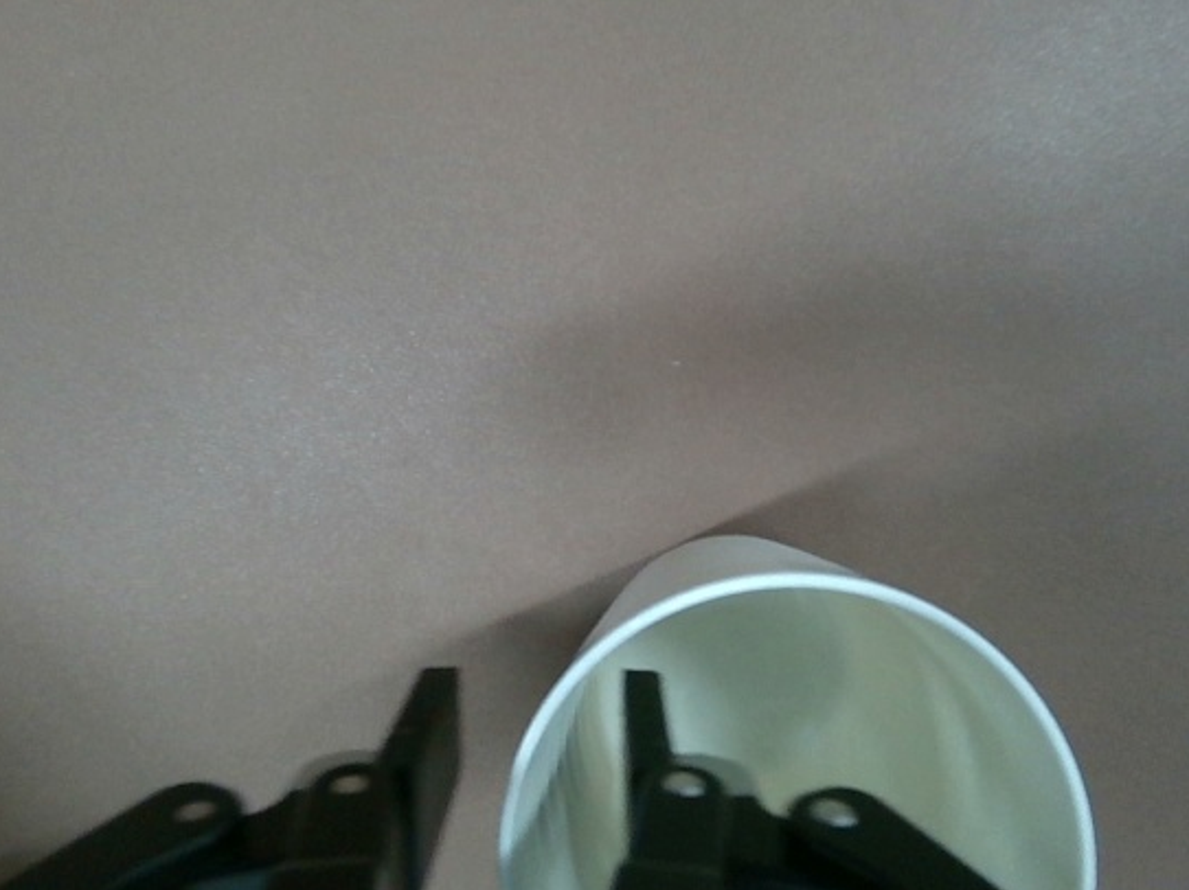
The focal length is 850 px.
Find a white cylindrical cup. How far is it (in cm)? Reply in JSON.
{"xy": [814, 676], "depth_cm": 18.8}
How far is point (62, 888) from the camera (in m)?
0.095
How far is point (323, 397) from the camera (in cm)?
19.3
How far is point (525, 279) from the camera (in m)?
0.188
